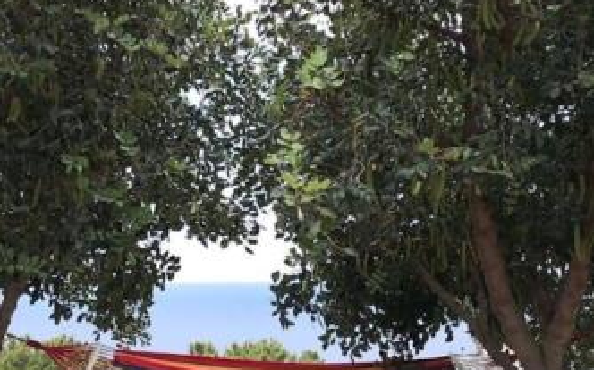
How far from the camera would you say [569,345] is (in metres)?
3.58

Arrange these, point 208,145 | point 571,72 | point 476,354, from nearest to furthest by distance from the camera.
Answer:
point 571,72
point 208,145
point 476,354

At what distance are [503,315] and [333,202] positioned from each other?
2.82 feet

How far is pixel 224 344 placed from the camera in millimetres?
8569

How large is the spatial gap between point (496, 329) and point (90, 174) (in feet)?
5.09

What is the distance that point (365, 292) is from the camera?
374 cm

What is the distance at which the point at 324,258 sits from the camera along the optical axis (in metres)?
3.14

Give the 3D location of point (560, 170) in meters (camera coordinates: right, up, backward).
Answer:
(0.75, 0.04, -2.88)

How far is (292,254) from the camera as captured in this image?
3092 millimetres

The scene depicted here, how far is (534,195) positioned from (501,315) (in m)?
0.40

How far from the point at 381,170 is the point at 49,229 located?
972mm

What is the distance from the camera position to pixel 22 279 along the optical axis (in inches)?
115

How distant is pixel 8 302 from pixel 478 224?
4.89 feet

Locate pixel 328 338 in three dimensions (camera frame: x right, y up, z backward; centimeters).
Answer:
(12, -58, -382)

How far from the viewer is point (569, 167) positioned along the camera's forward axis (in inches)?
114

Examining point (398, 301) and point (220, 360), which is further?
point (220, 360)

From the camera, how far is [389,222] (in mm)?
3066

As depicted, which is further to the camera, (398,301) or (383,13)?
(398,301)

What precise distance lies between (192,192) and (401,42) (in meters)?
0.93

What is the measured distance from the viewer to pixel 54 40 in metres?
2.65

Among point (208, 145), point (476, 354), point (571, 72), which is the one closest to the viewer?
point (571, 72)

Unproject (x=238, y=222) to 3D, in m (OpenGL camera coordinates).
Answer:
(-0.21, -0.13, -3.57)

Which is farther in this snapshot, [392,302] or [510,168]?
[392,302]
